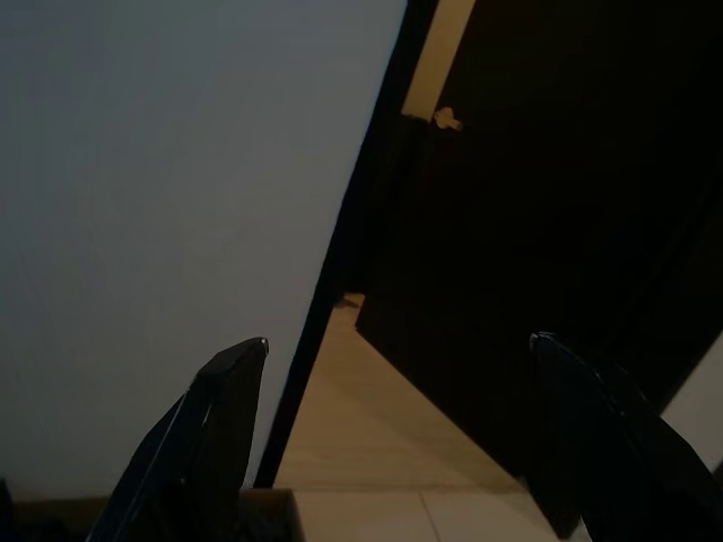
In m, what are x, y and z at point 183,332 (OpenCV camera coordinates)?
(-0.205, 0.082, 0.549)

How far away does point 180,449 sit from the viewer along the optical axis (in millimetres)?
73

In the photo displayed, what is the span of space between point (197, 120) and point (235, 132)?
3.9 centimetres

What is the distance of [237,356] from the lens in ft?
0.317

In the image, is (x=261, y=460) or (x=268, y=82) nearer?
(x=268, y=82)

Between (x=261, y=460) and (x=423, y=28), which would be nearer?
(x=423, y=28)

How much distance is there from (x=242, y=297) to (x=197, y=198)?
131 millimetres

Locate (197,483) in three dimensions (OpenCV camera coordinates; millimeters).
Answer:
(-25, 35, 72)

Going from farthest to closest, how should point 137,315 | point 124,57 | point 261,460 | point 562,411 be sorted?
point 261,460 > point 137,315 > point 124,57 > point 562,411

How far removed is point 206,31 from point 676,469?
48.1cm

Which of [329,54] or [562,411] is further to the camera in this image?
[329,54]

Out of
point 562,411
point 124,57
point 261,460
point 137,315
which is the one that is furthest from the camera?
point 261,460

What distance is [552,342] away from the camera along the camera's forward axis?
0.323ft

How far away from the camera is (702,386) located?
87.1 centimetres

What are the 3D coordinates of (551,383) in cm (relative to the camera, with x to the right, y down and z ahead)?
(4.3, 2.6, 9.9)

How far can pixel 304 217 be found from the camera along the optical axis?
53.5 centimetres

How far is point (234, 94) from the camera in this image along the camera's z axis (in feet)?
1.513

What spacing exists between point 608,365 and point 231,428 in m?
0.074

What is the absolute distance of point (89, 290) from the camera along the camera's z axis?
0.500 meters

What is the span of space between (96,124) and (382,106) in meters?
0.290

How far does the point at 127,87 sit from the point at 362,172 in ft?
0.828

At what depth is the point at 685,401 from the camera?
0.880 m

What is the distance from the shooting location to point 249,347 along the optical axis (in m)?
0.104
